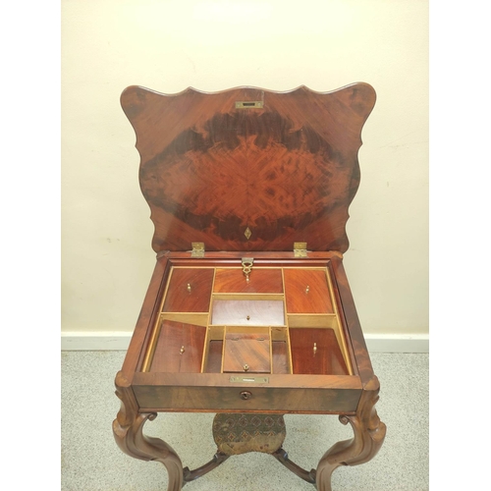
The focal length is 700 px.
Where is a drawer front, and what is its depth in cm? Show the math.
Pixel: (247, 399)
Edges: (136, 395), (357, 401)
Span in the image = √((357 − 136)² + (401 − 395)²) = 221 px
Physical span ≈ 43.0 cm
Distance = focal length × physical span ÷ span in the image = 700 × 43.0 ÷ 221 = 136.2 cm
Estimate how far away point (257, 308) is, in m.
1.573
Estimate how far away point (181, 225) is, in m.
1.658
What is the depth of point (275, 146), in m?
1.552
